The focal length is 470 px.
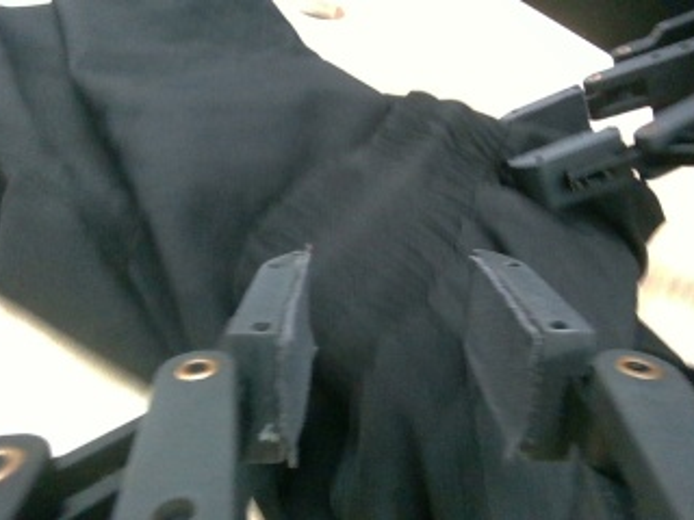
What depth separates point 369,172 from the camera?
20.0cm

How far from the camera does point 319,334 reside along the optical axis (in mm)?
141

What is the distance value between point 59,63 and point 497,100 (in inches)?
12.07

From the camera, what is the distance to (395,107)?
8.94 inches

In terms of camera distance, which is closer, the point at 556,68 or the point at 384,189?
the point at 384,189

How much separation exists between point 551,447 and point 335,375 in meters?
0.069

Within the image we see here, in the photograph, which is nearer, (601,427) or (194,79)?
(601,427)

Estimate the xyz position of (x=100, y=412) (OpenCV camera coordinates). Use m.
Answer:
(-0.087, 0.054, 0.165)

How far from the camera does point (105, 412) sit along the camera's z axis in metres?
0.165

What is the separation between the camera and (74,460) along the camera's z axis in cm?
6.3

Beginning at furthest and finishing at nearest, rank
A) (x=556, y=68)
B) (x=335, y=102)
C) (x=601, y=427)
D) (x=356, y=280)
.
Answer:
(x=556, y=68) > (x=335, y=102) > (x=356, y=280) > (x=601, y=427)

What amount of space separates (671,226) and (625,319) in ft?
0.694

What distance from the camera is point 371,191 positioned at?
0.191 metres

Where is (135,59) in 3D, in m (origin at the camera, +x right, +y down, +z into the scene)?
(-0.099, -0.094, 0.218)

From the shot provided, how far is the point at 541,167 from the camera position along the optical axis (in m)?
0.181

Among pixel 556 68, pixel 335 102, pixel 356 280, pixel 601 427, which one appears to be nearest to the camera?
pixel 601 427

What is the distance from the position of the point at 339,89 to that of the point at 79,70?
11.7 cm

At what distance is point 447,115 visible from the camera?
21.5 cm

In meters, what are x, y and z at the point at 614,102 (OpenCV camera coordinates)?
(0.122, -0.071, 0.213)

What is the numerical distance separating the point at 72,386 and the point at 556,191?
19.5cm

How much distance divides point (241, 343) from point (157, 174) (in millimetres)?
131

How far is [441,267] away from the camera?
164mm
